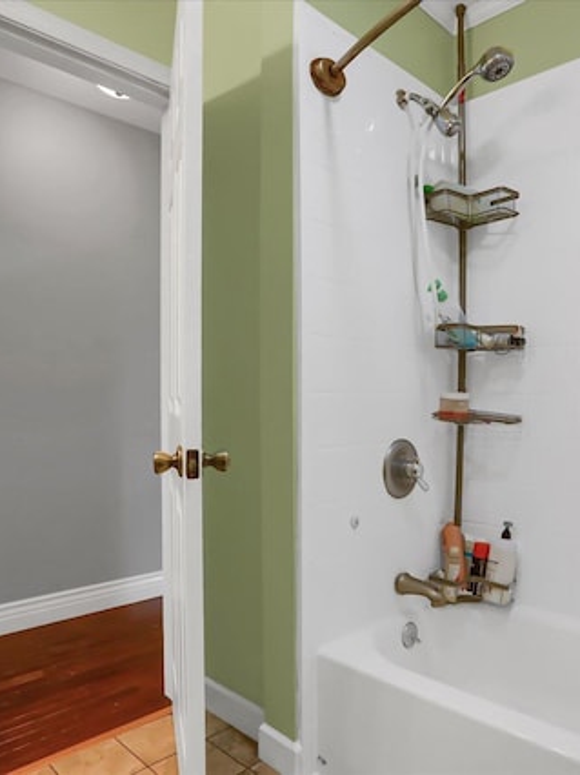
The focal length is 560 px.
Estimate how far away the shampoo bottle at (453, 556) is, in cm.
187.9
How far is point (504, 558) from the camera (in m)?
1.85
